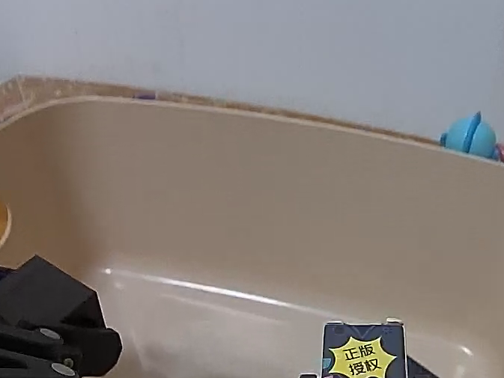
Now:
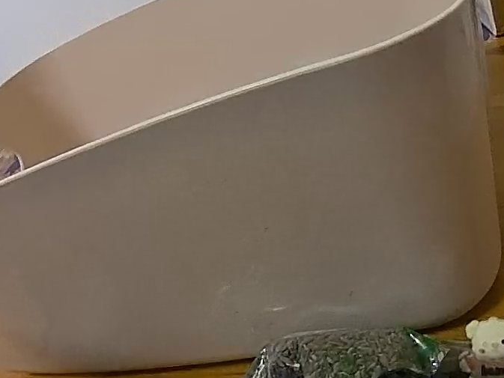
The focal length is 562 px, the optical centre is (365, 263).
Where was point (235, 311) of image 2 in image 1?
out of view
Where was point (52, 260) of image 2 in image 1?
out of view
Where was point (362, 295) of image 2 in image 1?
out of view
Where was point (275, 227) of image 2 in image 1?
out of view
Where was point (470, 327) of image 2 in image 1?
out of view
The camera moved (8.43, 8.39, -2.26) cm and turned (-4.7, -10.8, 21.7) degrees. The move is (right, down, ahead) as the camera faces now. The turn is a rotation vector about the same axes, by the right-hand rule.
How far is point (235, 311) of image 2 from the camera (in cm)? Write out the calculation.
Match in image 1: out of view, so can't triangulate
Estimated depth: about 19.4 cm
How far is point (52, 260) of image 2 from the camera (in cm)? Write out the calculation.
Match in image 1: out of view, so can't triangulate
Estimated depth: about 17.4 cm
